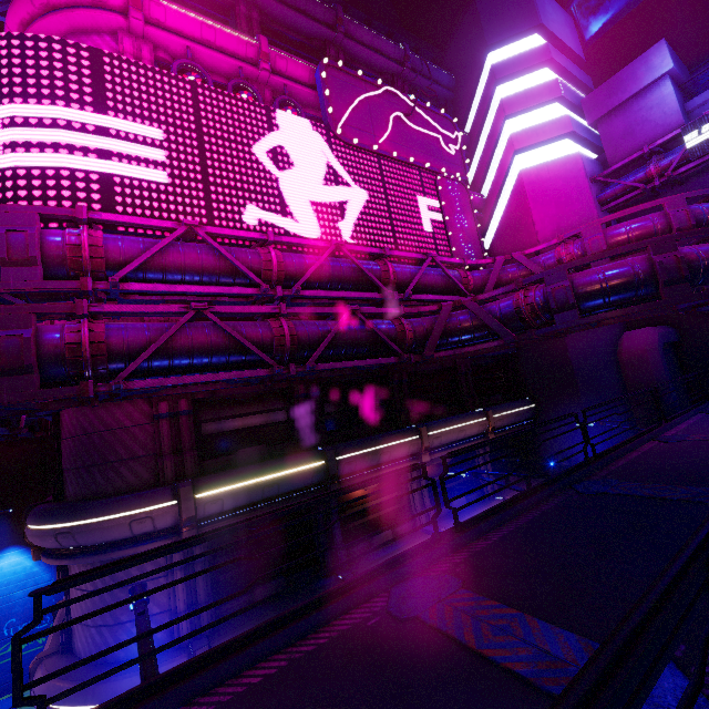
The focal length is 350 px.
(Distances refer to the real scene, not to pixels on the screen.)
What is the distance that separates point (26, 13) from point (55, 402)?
14986 millimetres

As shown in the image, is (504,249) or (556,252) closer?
(556,252)

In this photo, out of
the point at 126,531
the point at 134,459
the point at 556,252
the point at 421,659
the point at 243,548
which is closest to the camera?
the point at 421,659

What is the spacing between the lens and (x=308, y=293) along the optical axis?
12188 mm

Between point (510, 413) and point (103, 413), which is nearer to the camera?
point (103, 413)

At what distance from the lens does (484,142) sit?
24250 millimetres

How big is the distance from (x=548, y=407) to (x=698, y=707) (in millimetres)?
20984

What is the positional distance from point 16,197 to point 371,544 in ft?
55.1

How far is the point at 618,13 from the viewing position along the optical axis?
85.4 feet

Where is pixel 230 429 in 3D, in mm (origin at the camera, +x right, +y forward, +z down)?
(-4590, 13172, 2778)

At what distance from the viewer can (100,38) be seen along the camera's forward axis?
13.6 metres

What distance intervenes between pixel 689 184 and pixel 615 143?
14.8ft

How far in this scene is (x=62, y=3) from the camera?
510 inches

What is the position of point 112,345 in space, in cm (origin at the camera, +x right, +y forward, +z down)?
(-588, 861, -23)

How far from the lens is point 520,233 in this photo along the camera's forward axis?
22.1m

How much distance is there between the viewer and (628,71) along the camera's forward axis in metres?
19.6

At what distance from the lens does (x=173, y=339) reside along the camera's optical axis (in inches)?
368

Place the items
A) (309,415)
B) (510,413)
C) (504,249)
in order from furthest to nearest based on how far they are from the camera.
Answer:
1. (504,249)
2. (510,413)
3. (309,415)

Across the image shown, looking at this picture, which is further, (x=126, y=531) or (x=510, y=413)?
(x=510, y=413)

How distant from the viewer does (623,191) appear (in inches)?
779

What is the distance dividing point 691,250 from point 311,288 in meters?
12.2

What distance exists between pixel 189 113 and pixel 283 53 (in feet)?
24.5

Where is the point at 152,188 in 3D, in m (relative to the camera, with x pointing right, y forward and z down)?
(-6.56, 11.50, -5.37)
